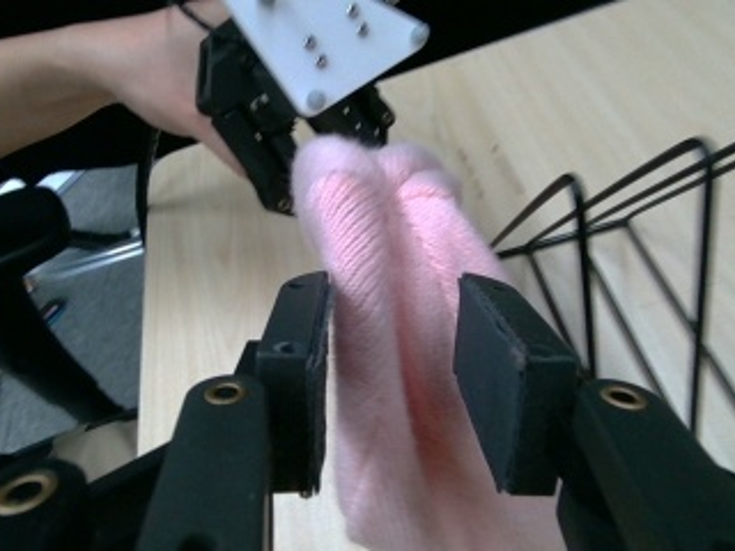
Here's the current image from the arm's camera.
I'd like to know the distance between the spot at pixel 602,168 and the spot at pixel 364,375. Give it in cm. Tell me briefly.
Around 30.0 cm.

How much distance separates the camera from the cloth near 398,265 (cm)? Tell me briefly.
Maybe 12.5 cm.

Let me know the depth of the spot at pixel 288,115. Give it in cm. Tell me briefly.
Roughly 21.8 cm from the viewpoint.

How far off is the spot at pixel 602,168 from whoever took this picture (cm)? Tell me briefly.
Close to 34.9 cm.

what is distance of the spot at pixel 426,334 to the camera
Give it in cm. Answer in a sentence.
That's 11.6 cm.

